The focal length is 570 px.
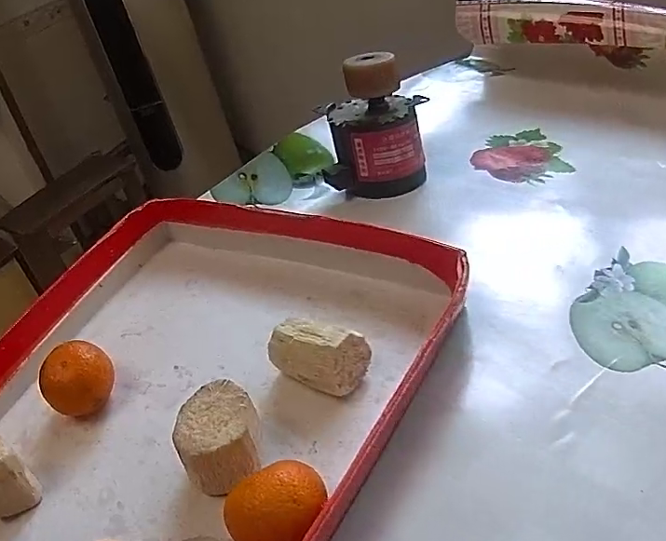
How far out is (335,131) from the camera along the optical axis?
1.200 ft

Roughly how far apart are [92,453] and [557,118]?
419 mm

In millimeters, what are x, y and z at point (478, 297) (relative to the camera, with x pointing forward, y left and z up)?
(276, -71, -11)

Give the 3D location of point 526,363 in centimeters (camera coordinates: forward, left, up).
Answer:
(23.5, -8.4, -3.7)

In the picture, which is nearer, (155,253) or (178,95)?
(155,253)

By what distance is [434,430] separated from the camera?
0.708 ft

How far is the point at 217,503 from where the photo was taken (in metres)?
0.20

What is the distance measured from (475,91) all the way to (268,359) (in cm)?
36.8

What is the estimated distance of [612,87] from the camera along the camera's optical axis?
0.48 m

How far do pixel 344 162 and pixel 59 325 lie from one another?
8.06 inches

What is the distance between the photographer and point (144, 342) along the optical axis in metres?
0.28

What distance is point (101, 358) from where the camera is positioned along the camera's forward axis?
0.25 m

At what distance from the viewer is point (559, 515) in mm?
174

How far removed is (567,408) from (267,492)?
12.3cm

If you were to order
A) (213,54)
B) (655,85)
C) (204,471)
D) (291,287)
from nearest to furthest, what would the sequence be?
1. (204,471)
2. (291,287)
3. (655,85)
4. (213,54)

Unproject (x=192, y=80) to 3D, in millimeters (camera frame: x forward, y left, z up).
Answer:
(1888, 466, 681)

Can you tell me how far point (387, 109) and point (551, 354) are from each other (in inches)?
7.67

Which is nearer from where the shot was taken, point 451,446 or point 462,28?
point 451,446

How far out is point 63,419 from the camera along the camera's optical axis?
0.827ft

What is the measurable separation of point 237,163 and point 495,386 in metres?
2.03

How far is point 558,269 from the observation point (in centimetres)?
28.4

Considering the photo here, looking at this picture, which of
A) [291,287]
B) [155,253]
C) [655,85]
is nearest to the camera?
[291,287]

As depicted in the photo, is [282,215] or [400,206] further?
[400,206]
